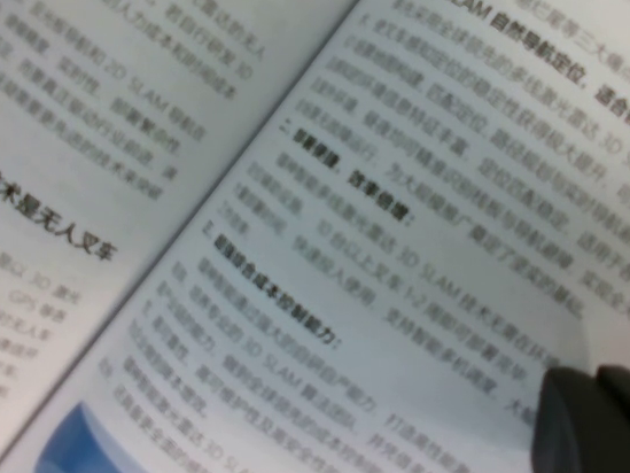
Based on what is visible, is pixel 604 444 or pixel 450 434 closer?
pixel 604 444

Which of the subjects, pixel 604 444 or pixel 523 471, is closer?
pixel 604 444

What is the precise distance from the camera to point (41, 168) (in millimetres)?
133

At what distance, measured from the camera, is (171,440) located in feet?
0.427

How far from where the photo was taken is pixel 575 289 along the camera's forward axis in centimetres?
11.8

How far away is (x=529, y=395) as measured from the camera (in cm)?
11.8

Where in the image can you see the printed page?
(328,230)

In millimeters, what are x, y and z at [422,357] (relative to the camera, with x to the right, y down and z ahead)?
(19, 21, 120)

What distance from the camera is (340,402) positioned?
12.2 centimetres

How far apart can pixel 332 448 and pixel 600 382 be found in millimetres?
46

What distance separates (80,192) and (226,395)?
0.048 metres

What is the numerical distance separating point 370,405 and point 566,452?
3.4 centimetres

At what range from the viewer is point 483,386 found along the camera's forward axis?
4.68 inches

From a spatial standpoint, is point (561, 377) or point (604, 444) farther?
point (561, 377)

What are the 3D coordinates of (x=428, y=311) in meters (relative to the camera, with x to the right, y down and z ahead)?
(0.020, 0.013, 0.119)

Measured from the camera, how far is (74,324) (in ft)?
0.465

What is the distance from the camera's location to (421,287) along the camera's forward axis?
120mm
